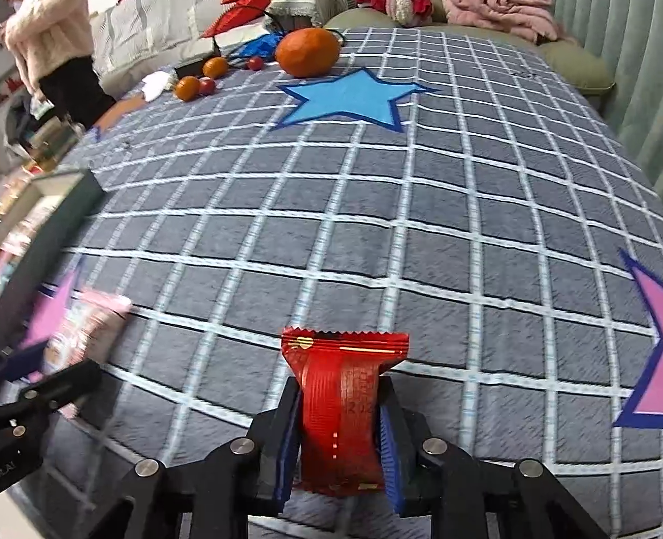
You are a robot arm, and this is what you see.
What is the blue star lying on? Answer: The blue star is lying on a grey cloth with a pale grid pattern.
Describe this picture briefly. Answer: A black gripper holds a small shiny packet over a checked cloth scattered with star shapes, round orange and red items and other objects, with part of a person visible in the background.
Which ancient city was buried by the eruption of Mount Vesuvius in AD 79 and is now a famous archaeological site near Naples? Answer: The city was Pompeii.
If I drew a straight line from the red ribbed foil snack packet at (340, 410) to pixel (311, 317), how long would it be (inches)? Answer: 2.3 inches
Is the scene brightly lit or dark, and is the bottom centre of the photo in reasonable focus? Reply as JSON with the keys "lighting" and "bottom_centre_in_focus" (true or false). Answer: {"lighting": "bright", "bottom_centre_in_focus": true}
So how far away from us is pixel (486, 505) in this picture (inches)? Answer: 2.2 inches
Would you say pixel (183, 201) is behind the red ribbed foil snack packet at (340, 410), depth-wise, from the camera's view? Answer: yep
